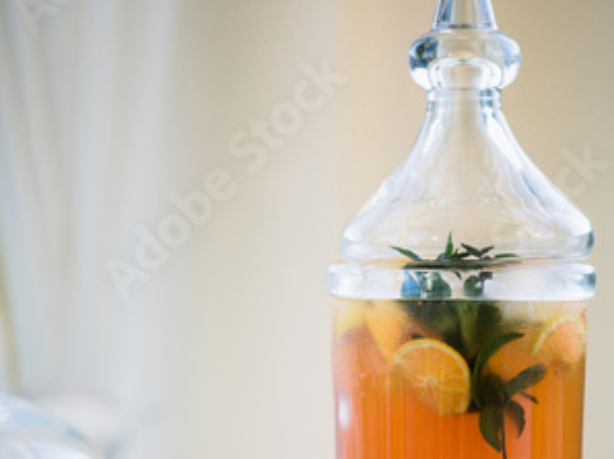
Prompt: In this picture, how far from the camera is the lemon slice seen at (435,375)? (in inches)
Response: 58.5 in from the camera.

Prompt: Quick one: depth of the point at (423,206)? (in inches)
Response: 60.6 in.

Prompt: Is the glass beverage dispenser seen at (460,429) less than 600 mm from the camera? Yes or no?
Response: No.

